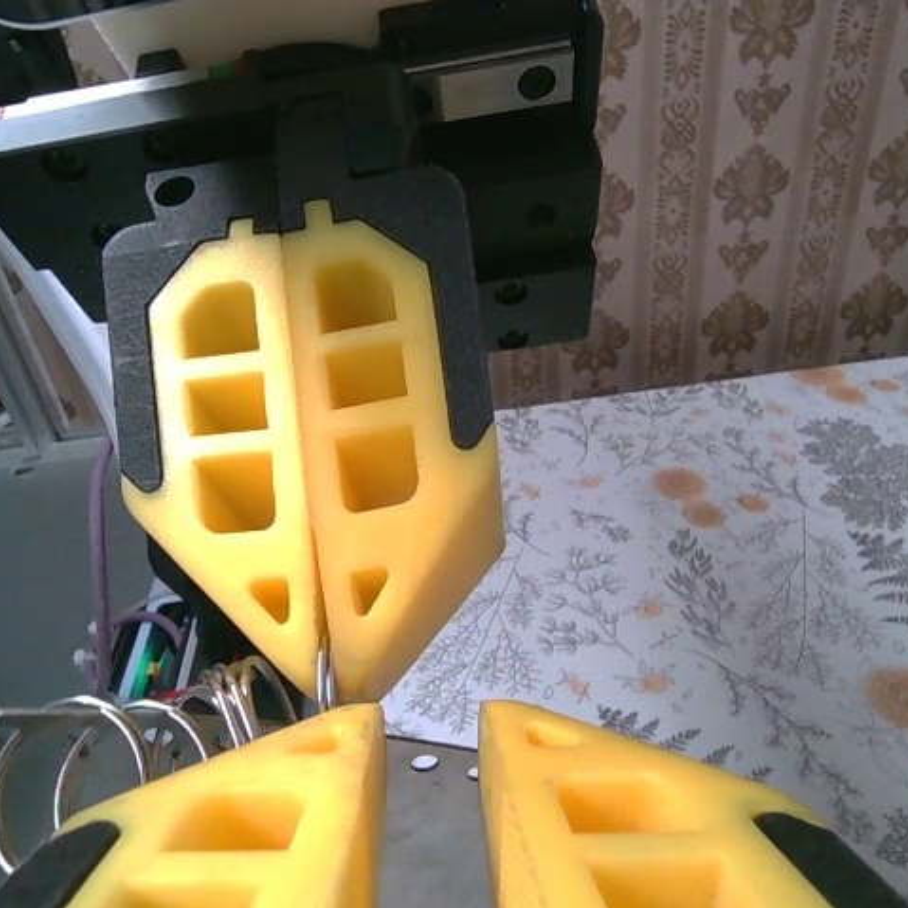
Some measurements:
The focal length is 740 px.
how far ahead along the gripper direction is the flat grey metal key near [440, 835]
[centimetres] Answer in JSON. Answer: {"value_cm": 18.0}
